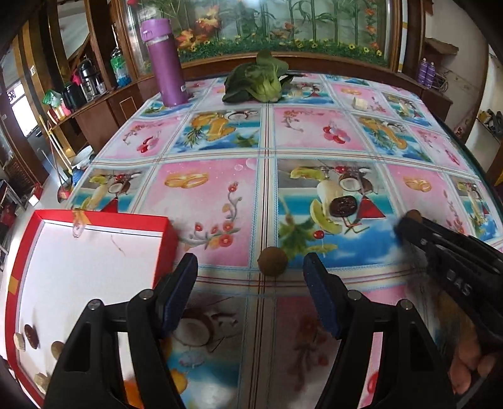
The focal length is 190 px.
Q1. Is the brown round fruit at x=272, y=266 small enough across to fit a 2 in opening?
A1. yes

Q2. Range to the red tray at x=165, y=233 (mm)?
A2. 136 mm from the camera.

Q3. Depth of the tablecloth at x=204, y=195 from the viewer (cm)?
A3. It's about 19.3 cm away.

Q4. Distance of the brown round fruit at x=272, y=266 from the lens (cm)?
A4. That's 12.9 cm.

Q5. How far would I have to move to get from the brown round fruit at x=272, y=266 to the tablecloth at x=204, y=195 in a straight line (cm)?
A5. It comes to 10.3 cm.

